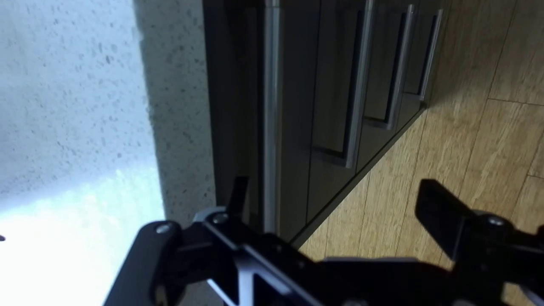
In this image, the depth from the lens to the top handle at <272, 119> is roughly 7.6 inches.
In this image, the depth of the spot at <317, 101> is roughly 11.9 inches.
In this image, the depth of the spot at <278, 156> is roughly 8.2 inches.
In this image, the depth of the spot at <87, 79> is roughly 6.2 inches.
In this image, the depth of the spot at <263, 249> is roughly 3.6 inches.
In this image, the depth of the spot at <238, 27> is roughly 7.6 inches.
